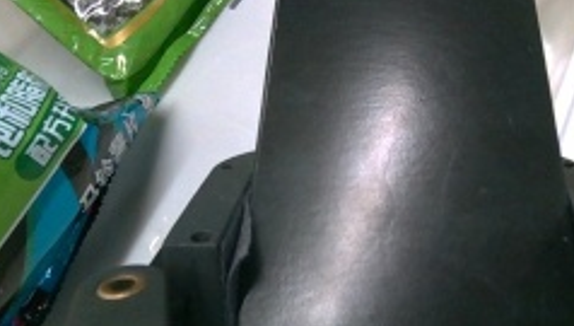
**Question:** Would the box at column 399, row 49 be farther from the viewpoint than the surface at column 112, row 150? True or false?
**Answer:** False

